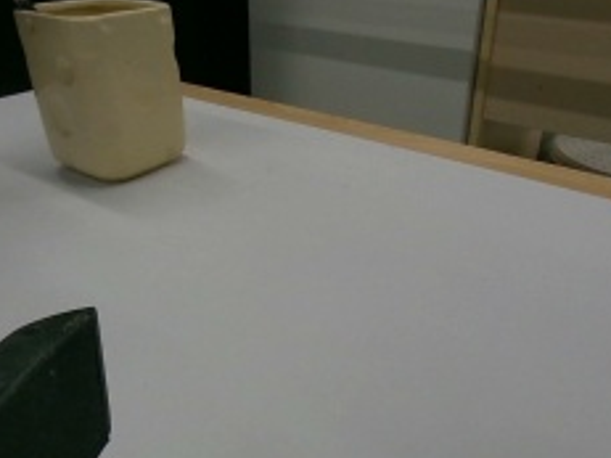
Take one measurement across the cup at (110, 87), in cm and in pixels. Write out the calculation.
Real size ≈ 9.7 cm
Edge pixels: (35, 97), (177, 79)
Size in pixels = √((177 − 35)² + (97 − 79)²) = 143 px
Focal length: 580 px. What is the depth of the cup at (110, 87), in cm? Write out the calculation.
Distance from the camera = focal length × real size ÷ size in pixels = 580 × 9.7 ÷ 143 = 39.3 cm
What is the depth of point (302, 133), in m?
0.503
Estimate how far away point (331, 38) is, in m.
1.661
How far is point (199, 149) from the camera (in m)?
0.469
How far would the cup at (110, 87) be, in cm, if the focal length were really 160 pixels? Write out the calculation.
Distance from the camera = focal length × real size ÷ size in pixels = 160 × 9.7 ÷ 143 = 10.9 cm
